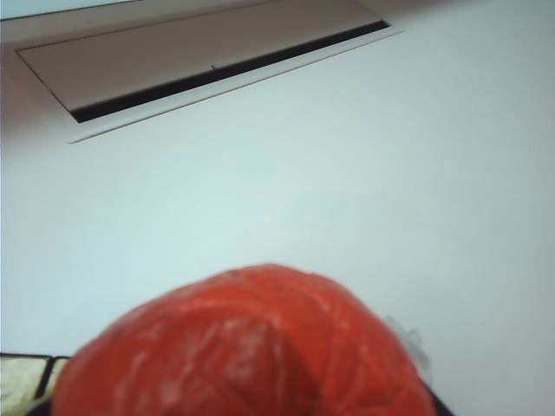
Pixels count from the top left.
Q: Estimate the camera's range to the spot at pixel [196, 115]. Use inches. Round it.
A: Estimated at 11 in.
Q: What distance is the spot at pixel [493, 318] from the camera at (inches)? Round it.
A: Close to 9 in.
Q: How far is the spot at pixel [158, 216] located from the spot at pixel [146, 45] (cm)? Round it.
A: ~18 cm
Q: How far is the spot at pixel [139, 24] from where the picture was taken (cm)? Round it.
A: Approximately 35 cm.
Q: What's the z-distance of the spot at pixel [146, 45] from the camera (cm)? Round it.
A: 33 cm from the camera.
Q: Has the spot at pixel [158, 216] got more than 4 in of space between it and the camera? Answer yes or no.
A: Yes.
